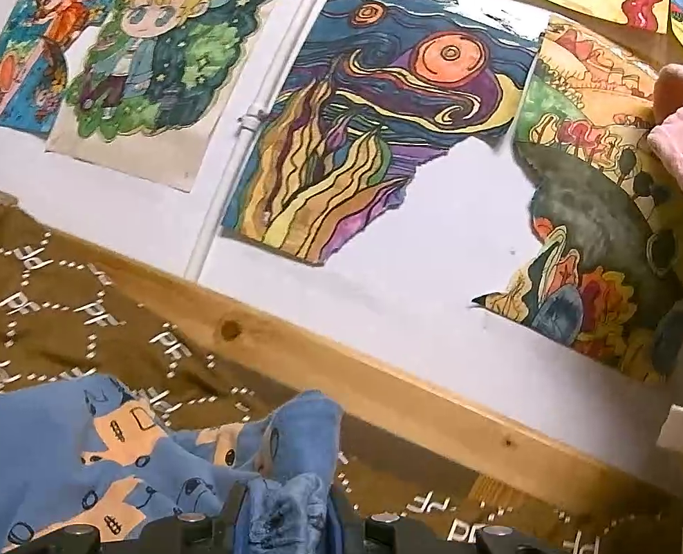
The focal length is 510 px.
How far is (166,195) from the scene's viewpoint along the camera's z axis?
1.923ft

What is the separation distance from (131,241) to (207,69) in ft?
0.770

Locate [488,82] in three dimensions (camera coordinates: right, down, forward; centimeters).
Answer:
(16.4, -22.0, 53.0)

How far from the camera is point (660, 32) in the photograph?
1.560 ft

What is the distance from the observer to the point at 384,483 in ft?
1.397

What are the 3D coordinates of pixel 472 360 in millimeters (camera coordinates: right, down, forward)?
(134, 81, 509)

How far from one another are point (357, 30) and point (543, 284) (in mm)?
353

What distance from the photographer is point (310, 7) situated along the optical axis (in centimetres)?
57.4

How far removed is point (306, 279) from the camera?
54.9cm

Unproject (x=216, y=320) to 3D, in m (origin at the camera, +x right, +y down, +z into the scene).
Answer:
(-0.121, 0.042, 0.492)

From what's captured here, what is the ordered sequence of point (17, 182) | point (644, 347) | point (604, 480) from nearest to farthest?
point (604, 480) < point (644, 347) < point (17, 182)

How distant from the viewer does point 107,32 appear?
2.066 feet

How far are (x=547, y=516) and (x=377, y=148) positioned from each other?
395 mm

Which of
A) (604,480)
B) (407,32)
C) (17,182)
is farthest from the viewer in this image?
(17,182)

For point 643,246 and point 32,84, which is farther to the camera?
point 32,84

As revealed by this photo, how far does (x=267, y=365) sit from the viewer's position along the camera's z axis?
0.480 metres

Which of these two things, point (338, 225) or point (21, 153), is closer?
point (338, 225)

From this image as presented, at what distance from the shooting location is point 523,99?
518 mm

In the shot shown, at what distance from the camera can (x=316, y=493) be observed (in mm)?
119

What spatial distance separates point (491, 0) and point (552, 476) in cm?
52.3

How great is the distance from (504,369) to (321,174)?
0.281 meters

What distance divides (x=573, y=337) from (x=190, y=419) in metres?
0.384

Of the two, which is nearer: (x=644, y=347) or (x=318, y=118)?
(x=644, y=347)
